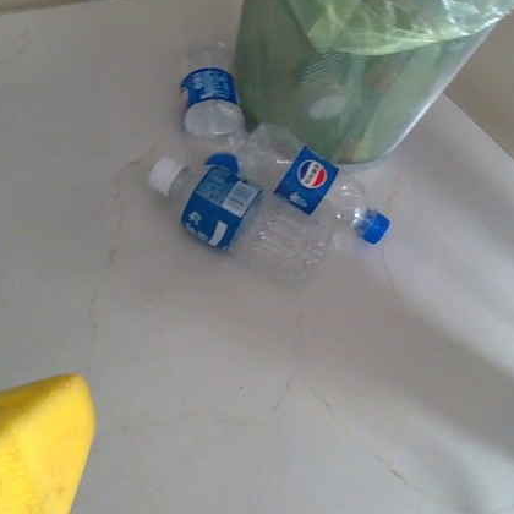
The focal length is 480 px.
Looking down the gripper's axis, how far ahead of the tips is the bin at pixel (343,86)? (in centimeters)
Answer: It's 36.1 centimetres.
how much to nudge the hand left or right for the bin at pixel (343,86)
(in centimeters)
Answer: Looks like 2.8 centimetres to the right.
